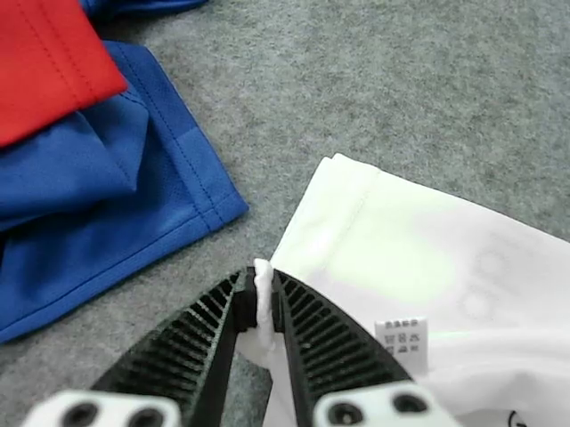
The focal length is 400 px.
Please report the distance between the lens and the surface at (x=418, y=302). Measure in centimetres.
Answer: 14.7 cm
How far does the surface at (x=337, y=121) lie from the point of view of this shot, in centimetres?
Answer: 18.7 cm
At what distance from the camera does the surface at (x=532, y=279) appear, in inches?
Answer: 5.9 in
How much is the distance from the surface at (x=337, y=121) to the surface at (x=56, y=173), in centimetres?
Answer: 11.7 cm
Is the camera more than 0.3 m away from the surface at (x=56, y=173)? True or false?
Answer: False
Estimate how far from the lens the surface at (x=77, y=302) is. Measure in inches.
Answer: 5.9 in
